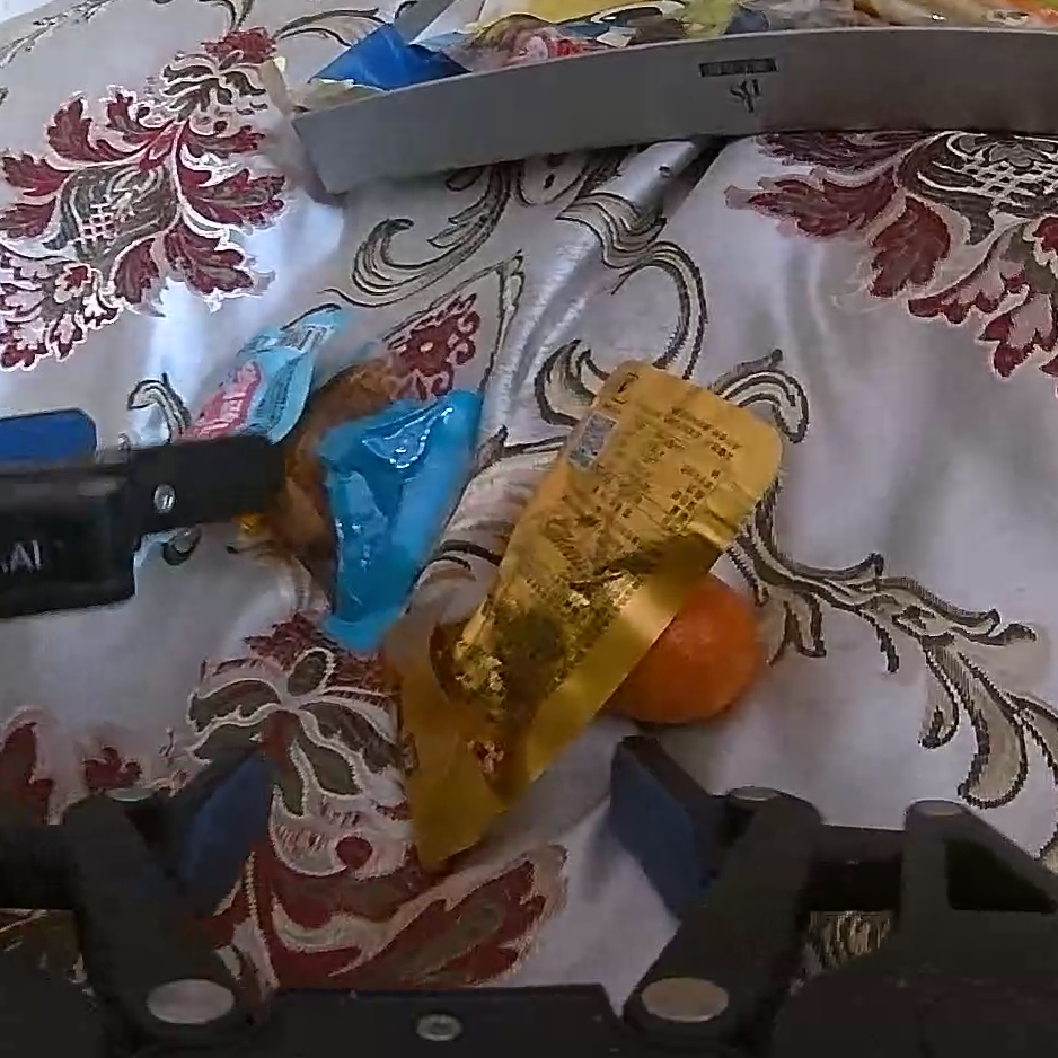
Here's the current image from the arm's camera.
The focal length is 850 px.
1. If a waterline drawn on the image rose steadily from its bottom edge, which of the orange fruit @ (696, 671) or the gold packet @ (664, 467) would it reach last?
The gold packet.
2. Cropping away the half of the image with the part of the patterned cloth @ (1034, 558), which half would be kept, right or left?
Left.
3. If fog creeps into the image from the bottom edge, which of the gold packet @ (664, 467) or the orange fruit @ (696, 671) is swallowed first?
The orange fruit.
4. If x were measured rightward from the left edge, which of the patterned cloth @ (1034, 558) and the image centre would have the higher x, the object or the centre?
The object.
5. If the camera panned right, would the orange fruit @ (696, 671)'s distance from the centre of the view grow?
No.
